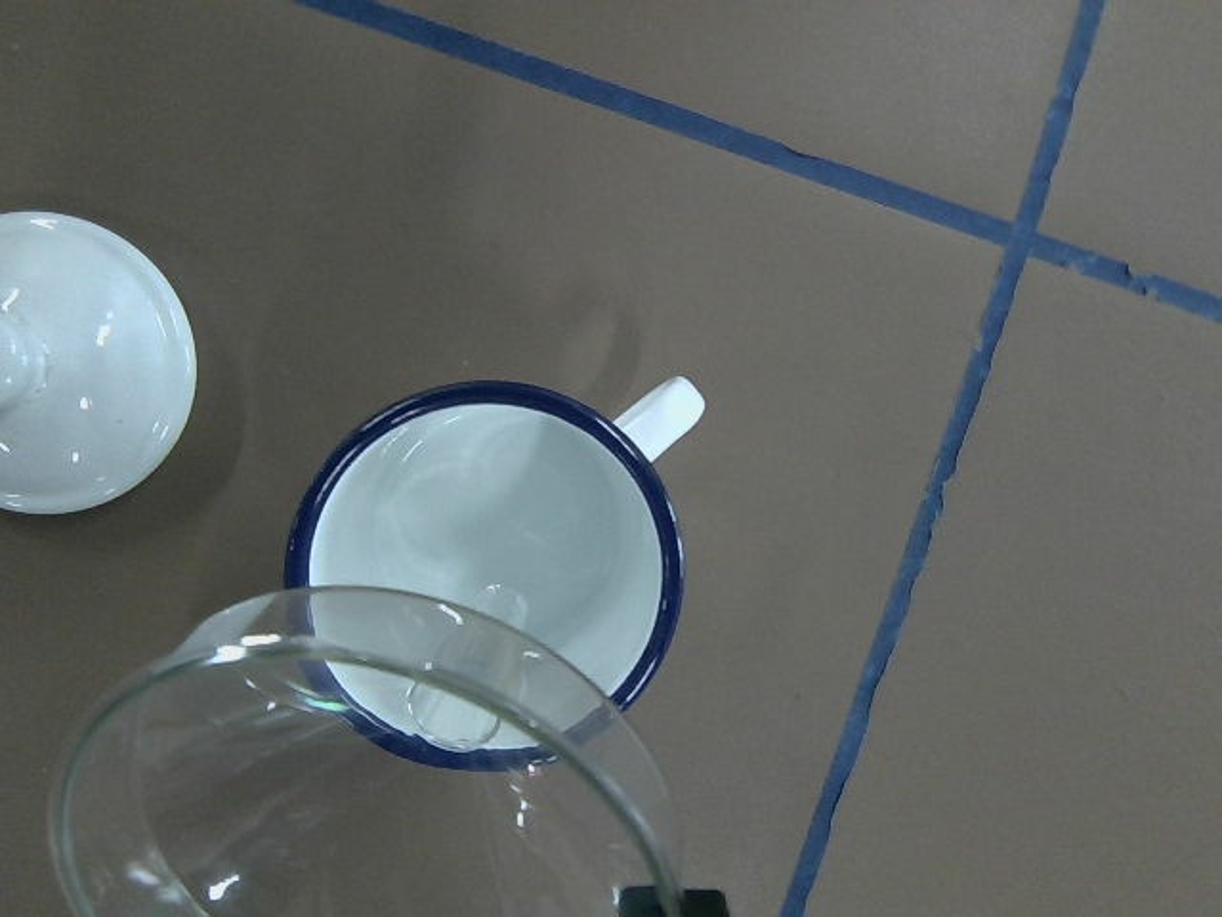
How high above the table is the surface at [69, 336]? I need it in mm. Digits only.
15
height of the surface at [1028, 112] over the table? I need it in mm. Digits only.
0
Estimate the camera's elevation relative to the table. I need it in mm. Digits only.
349
